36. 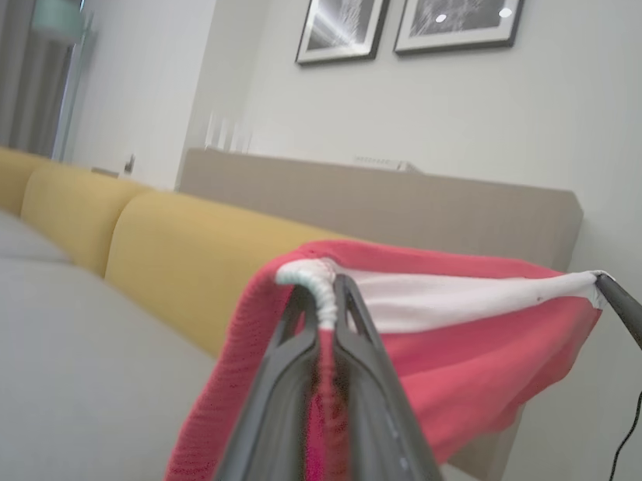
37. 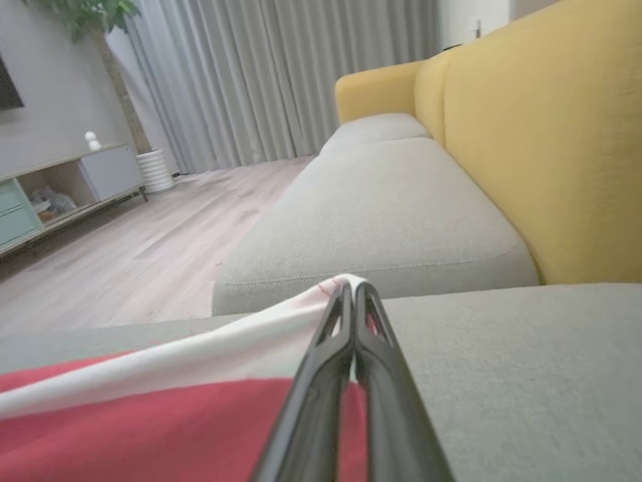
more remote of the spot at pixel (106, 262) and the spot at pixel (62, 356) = spot at pixel (106, 262)
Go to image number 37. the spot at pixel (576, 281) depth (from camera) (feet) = 1.4
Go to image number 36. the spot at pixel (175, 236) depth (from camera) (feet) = 3.6
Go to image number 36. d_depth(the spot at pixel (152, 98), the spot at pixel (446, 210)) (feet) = 3.3
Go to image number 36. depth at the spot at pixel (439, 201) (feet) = 3.2
